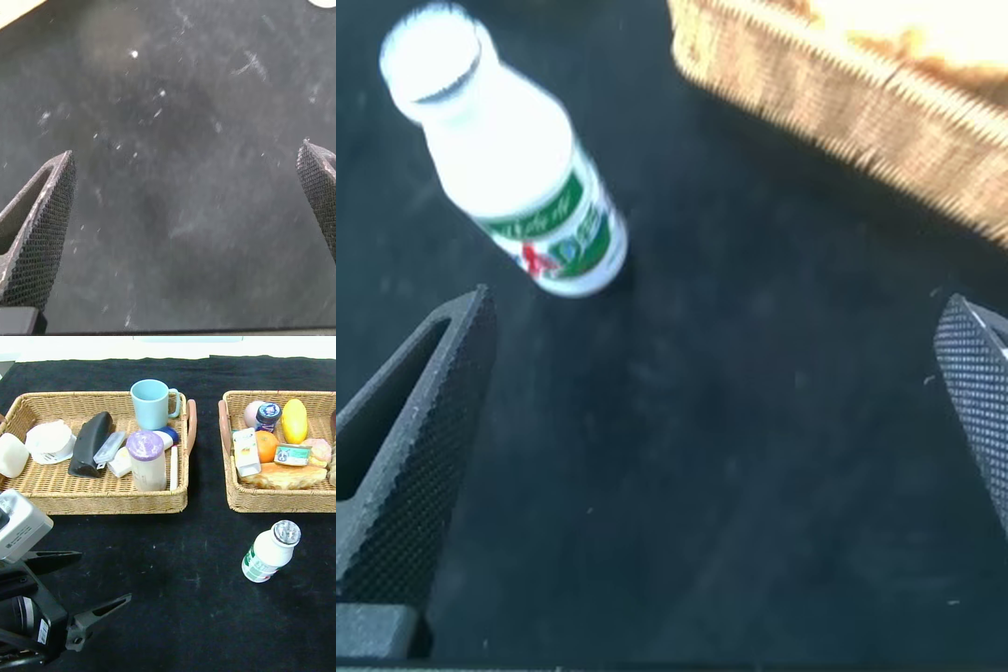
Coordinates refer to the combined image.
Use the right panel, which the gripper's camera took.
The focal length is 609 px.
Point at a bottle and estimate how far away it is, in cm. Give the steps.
Position in the image: (508, 172)
Edges: (453, 203), (557, 99)
Size in the image = sqrt((557 - 453)**2 + (203 - 99)**2) = 147 px
Real size ~ 5.3 cm
Depth = focal length * real size / size in the image = 609 * 5.3 / 147 = 22.0 cm
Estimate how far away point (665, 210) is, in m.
0.309
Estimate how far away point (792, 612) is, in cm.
24.8
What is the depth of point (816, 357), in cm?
27.7
